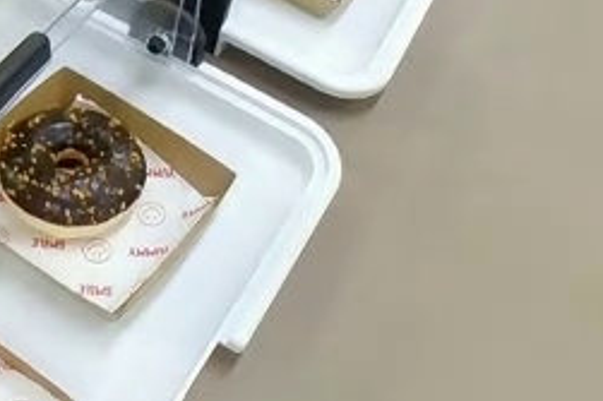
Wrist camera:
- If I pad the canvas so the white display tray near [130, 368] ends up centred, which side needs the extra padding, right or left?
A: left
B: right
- A: left
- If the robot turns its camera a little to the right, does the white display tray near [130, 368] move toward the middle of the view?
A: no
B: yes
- A: no
